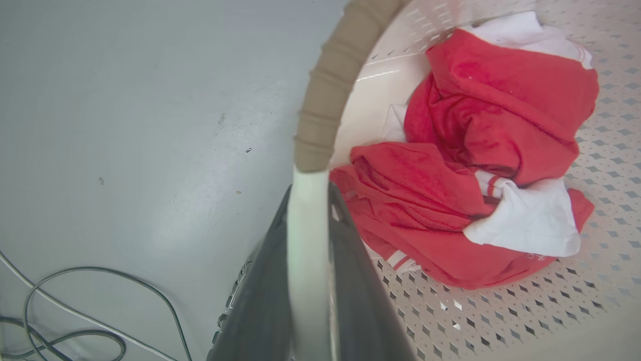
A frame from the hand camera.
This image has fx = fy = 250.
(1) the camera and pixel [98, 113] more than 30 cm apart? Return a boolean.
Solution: true
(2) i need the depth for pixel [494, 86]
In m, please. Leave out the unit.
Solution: 0.188
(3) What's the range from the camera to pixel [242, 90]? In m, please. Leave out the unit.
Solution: 0.415
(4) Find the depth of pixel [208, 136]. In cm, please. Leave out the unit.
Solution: 41.3
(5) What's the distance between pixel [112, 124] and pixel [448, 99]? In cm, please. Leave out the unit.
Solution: 52.5
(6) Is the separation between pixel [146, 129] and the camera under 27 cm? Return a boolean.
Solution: false
